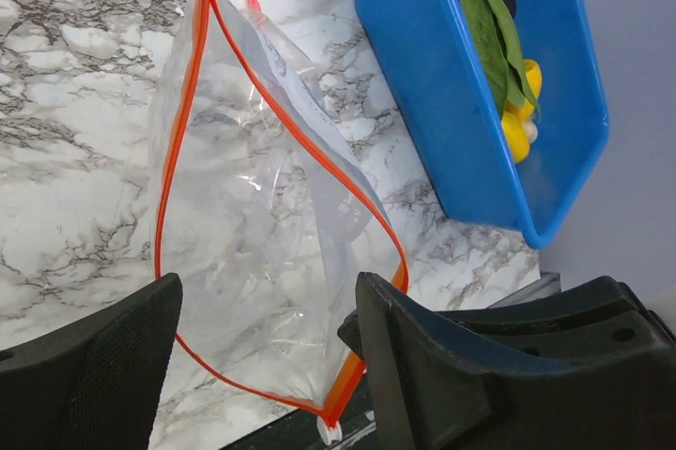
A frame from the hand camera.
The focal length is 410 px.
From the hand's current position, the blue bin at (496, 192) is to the right.
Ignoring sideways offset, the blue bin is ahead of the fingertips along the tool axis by two hundred fifty-one millimetres.
